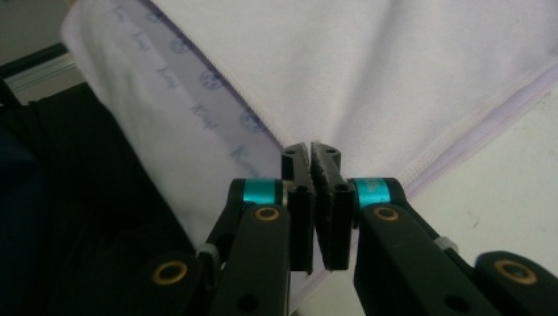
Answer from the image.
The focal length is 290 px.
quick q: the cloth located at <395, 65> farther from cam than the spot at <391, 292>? Yep.
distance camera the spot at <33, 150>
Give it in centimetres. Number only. 34.5
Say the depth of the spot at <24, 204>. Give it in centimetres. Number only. 27.3
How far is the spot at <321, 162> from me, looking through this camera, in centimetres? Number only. 9.3
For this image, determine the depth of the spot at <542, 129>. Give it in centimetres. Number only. 17.7
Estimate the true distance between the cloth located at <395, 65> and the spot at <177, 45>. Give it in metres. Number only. 0.170
